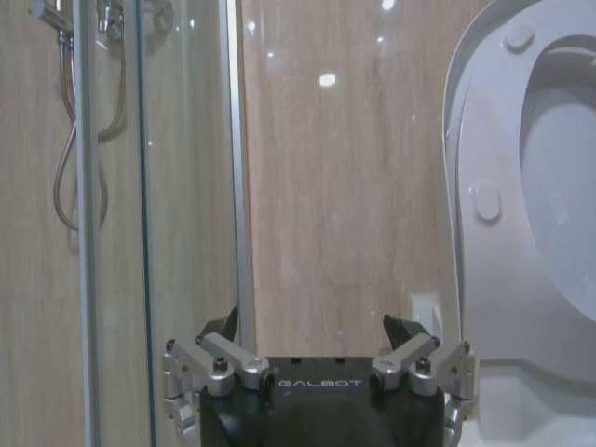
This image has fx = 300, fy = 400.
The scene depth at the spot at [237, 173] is 79.0 centimeters.
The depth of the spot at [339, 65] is 80.1 centimeters.
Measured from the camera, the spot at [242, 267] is 78.1 centimeters away.
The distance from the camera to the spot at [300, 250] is 78.7 centimeters.
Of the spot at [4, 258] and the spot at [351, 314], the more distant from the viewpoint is the spot at [4, 258].
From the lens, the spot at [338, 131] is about 78.9 centimeters away.
